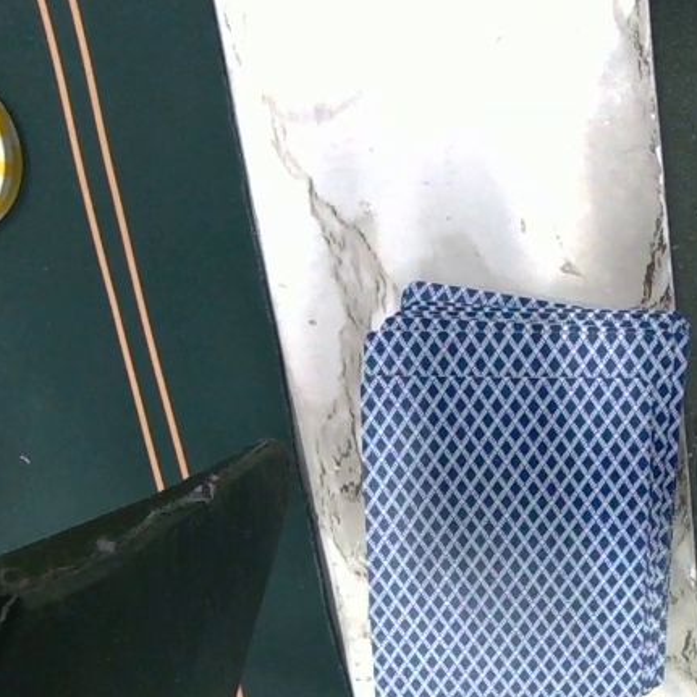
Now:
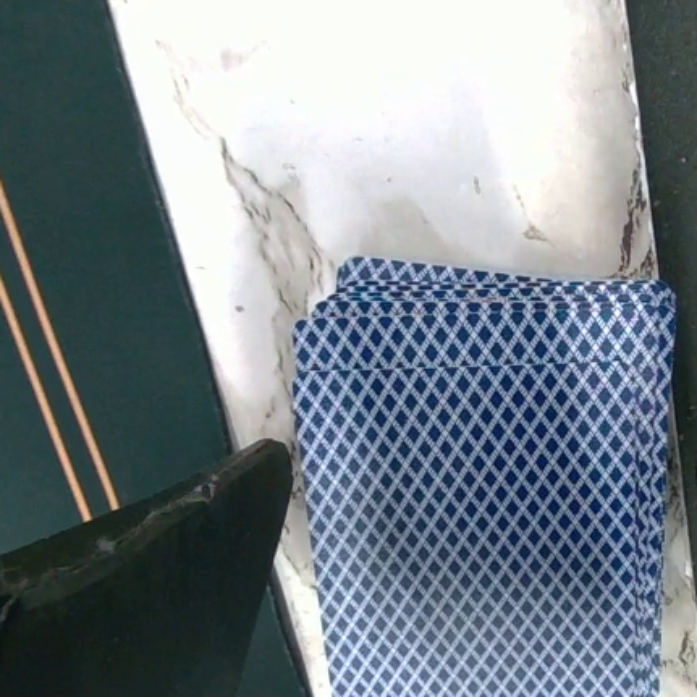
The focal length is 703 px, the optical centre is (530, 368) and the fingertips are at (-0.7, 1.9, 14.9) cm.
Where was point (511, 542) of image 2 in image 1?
[540, 533]
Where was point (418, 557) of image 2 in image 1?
[457, 542]
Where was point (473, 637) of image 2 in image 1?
[501, 618]
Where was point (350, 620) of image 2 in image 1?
[394, 597]
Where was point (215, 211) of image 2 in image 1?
[299, 239]
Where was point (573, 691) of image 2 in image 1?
[587, 671]
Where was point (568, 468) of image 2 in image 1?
[592, 469]
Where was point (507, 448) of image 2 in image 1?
[540, 449]
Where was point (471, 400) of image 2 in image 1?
[512, 406]
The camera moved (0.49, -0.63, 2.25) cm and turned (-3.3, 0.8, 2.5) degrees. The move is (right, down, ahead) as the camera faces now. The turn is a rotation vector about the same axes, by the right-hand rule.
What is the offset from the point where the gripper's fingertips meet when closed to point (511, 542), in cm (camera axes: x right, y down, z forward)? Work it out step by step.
Same point in image 1: (540, 533)
Lens distortion: small
Without the rotation = (540, 533) rotated by (3.3, -0.8, -2.5) degrees = (536, 490)
Disparity in y = 490 - 542 = -52 px
Pixels from centre = 490 - 368 = 122 px
Depth = (focal length × move down - pixels from centre × move ahead) / disparity = (703 × (-0.63) - 122 × 2.25) / (-52) = (-442.89 - 274.5) / (-52) = -717.39 / (-52) = 13.8 cm
Right of the camera = (x - centre x) × depth / focal length = (511 - 530) × 13.8 / 703 = -0.4 cm
Down from the camera = (y - centre y) × depth / focal length = (542 - 368) × 13.8 / 703 = 3.4 cm
From the fingertips = (right, down, depth) - fingertips = (-0.4, 3.4, 13.8) - (-0.7, 1.9, 14.9) = (0.3, 1.5, -1.1) cm
If I closed now, would that point be between the fingertips? yes
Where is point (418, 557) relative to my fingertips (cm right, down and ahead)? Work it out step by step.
Same point in image 1: (457, 542)
Lens distortion: small
Without the rotation = (457, 542) rotated by (3.3, -0.8, -2.5) degrees = (455, 503)
Disparity in y = 503 - 557 = -54 px
Pixels from centre = 503 - 368 = 135 px
Depth = (focal length × move down - pixels from centre × move ahead) / disparity = (703 × (-0.63) - 135 × 2.25) / (-54) = (-442.89 - 303.75) / (-54) = -746.64 / (-54) = 13.8 cm
Right of the camera = (x - centre x) × depth / focal length = (418 - 530) × 13.8 / 703 = -2.2 cm
Down from the camera = (y - centre y) × depth / focal length = (557 - 368) × 13.8 / 703 = 3.7 cm
From the fingertips = (right, down, depth) - fingertips = (-2.2, 3.7, 13.8) - (-0.7, 1.9, 14.9) = (-1.5, 1.8, -1.1) cm
If I closed now, would that point be between the fingertips? yes
